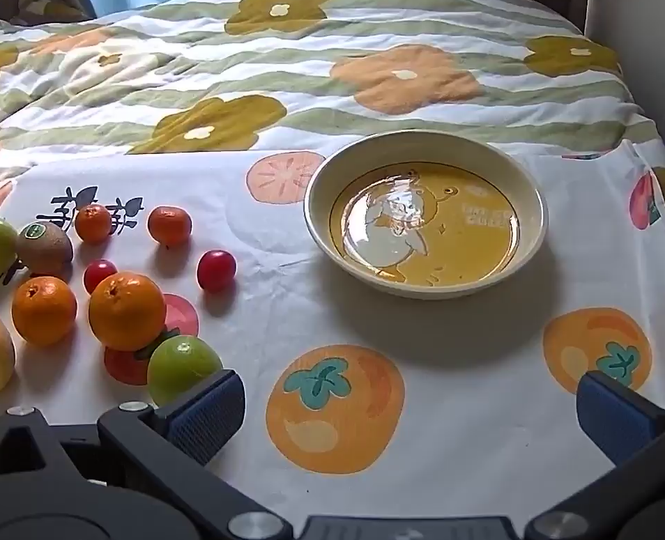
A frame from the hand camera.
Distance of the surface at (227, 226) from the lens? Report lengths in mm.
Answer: Its depth is about 459 millimetres.
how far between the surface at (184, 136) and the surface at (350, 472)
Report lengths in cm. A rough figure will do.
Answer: I'd say 72 centimetres.
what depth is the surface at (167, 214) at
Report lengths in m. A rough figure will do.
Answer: The camera is 0.43 metres from the surface at (167, 214).
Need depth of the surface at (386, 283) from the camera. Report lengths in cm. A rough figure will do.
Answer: Roughly 36 centimetres from the viewpoint.
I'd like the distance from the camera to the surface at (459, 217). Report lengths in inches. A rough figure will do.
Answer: It's 17 inches away.
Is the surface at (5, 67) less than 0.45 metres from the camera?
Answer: No.
